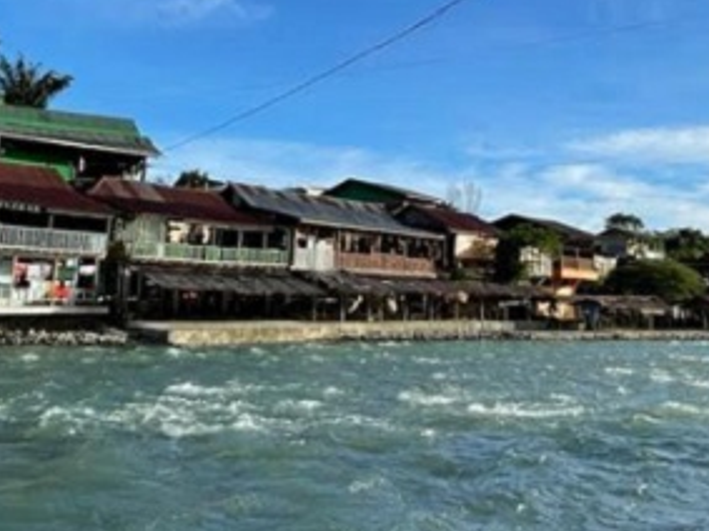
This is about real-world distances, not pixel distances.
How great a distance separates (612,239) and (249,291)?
3412cm

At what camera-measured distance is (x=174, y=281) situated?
2920 cm

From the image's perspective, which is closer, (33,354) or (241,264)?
(33,354)

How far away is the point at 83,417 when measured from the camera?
14.5m

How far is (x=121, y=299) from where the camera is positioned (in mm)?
29270

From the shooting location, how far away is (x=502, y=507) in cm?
1015

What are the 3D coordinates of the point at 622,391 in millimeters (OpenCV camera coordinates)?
(6560, 2972, 20858)

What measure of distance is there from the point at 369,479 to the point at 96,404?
22.1 feet

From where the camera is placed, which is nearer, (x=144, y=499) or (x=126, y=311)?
(x=144, y=499)

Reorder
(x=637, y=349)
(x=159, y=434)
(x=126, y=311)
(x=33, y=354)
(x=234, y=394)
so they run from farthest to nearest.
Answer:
(x=637, y=349) → (x=126, y=311) → (x=33, y=354) → (x=234, y=394) → (x=159, y=434)

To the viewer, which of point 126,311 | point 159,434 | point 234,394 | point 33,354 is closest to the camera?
point 159,434

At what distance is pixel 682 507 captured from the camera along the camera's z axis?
10.4 m

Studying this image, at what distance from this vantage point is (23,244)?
2606 centimetres

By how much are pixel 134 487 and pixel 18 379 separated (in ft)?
30.1

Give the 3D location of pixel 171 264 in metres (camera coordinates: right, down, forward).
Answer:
(-6.75, -0.21, 31.66)

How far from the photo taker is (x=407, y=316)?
129 ft

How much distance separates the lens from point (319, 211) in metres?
38.1

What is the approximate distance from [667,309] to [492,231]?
34.8 feet

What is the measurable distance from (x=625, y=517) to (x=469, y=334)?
27.8 metres

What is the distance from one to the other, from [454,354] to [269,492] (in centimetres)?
1980

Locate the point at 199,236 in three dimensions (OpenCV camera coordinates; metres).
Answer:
(-6.09, -1.30, 33.50)

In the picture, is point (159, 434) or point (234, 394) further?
point (234, 394)

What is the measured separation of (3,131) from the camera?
36.8 metres
